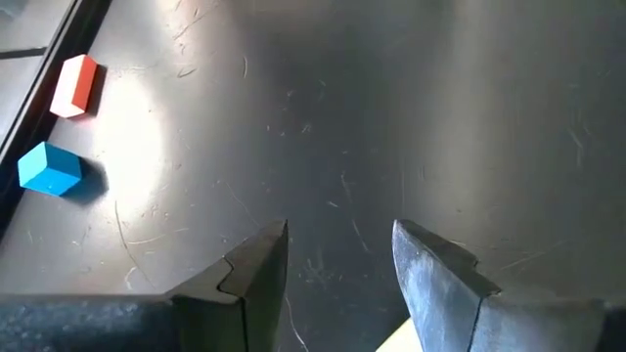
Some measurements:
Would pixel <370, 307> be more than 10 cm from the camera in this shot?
yep
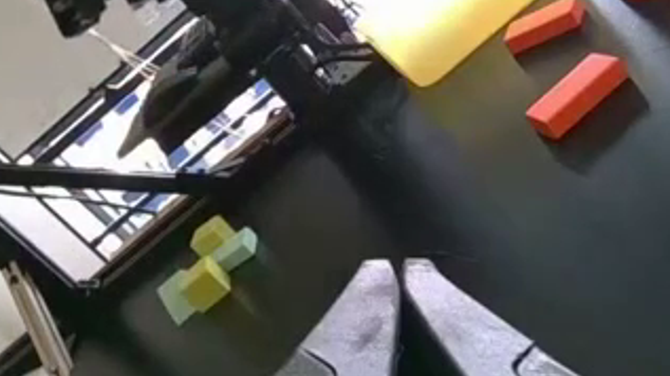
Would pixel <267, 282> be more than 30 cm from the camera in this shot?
yep
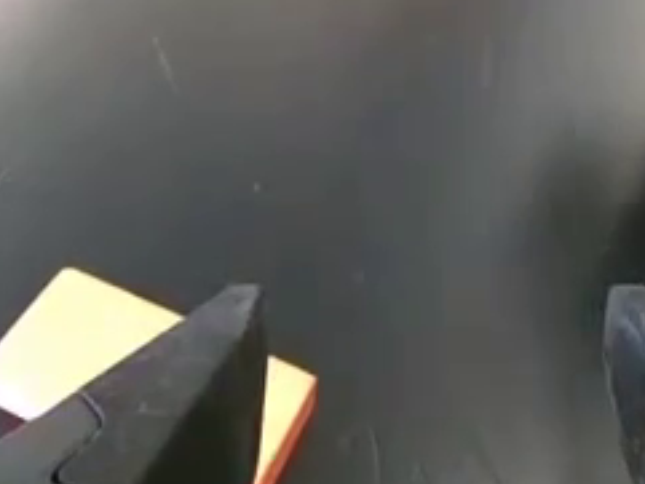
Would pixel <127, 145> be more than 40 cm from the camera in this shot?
nope
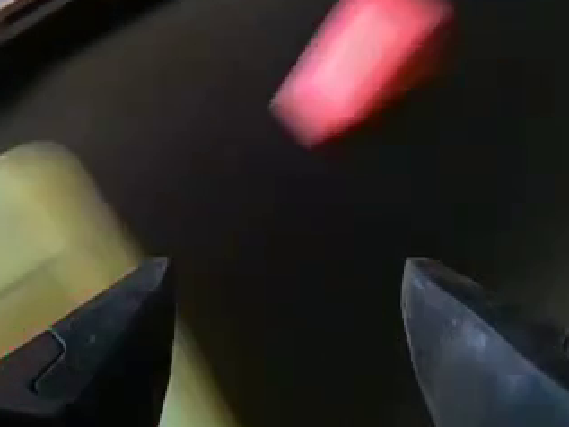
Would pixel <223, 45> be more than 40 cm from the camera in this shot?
nope
